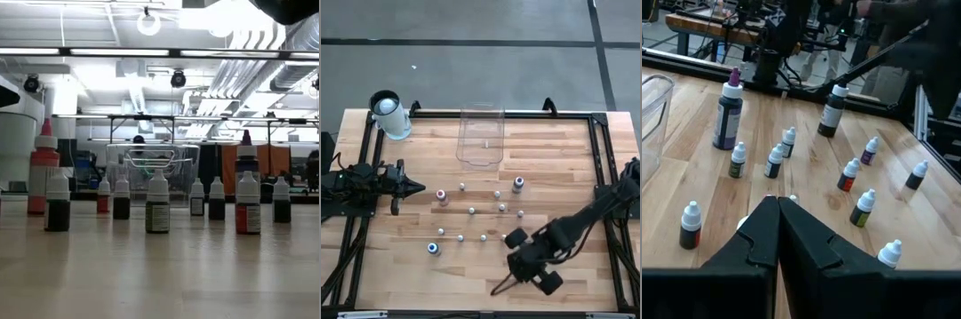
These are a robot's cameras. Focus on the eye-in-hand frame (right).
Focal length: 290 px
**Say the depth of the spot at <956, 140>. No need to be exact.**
0.77 meters

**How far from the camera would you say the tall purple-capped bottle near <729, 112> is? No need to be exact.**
0.39 meters

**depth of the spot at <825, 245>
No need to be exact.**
0.07 meters

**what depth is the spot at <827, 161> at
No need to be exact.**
0.48 meters

